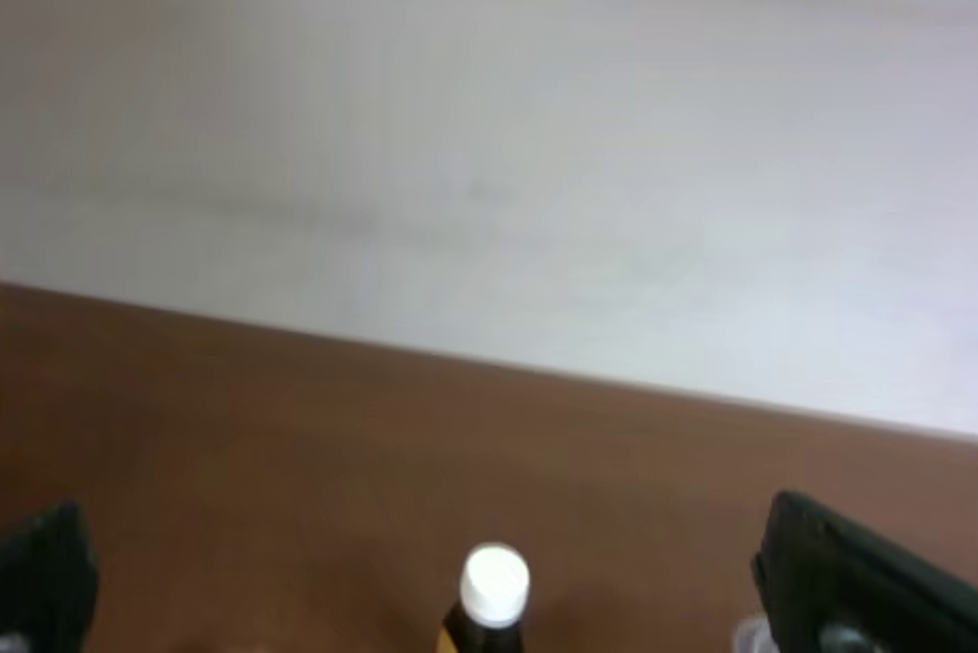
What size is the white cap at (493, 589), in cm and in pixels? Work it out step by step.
Actual size ≈ 3.6 cm
Opposite edges: (486, 626), (502, 545)
Size in the image = sqrt((502 - 486)^2 + (626 - 545)^2) = 83 px
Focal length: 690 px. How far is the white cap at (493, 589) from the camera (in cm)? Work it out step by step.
Depth = focal length * actual size / size in the image = 690 * 3.6 / 83 = 29.9 cm
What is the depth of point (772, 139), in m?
0.566
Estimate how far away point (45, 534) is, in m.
0.084
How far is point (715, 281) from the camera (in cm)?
62.6
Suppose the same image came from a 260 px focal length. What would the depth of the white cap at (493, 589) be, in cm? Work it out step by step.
Depth = focal length * actual size / size in the image = 260 * 3.6 / 83 = 11.3 cm
